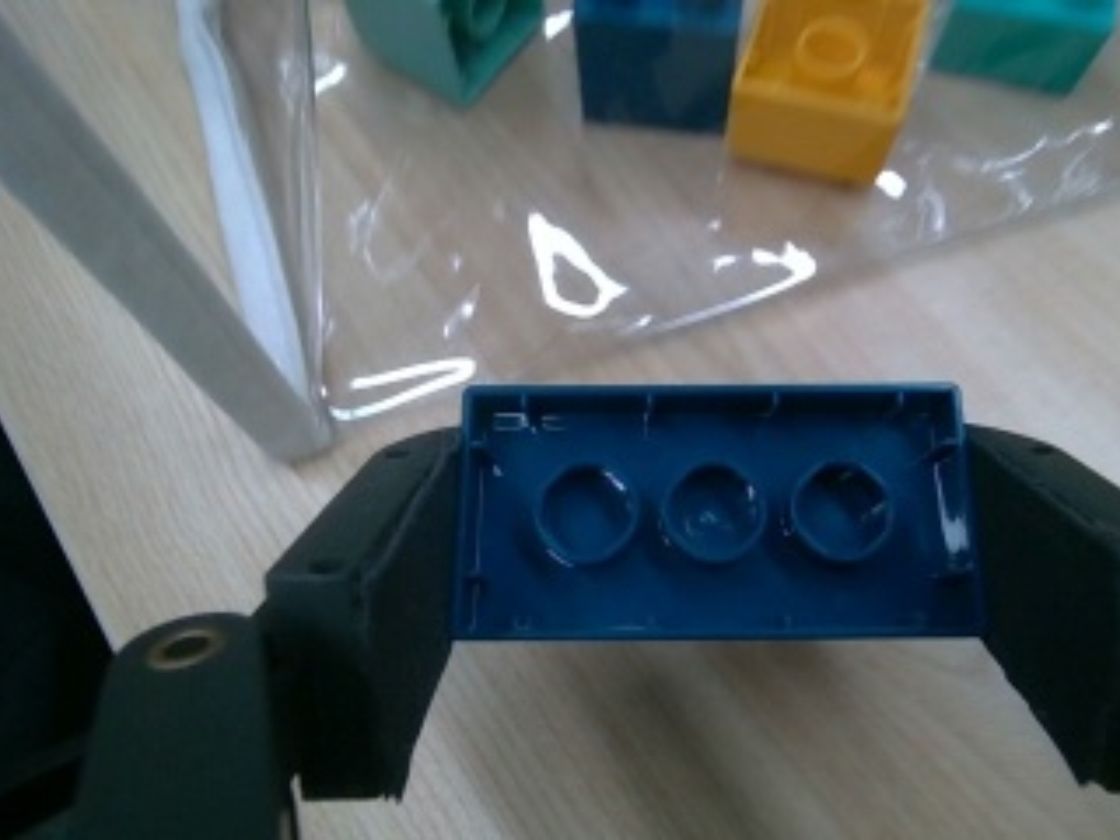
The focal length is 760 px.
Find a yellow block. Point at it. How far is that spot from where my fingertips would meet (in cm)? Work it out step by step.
Where the fingertips would meet: pixel (702, 464), depth ≈ 11.2 cm
Yellow block: pixel (827, 71), depth ≈ 14.3 cm
Ahead = object depth − fingertip depth = 14.3 − 11.2 = 3.1 cm
Right of the fingertips ≈ 2.6 cm
Down from the fingertips ≈ -7.2 cm
Total distance = √(ahead² + right² + down²) = √(3.1² + 2.6² + (-7.2)²) = 8.3 cm
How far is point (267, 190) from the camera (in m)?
0.162
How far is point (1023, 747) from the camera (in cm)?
12.4
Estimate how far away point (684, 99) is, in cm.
16.1
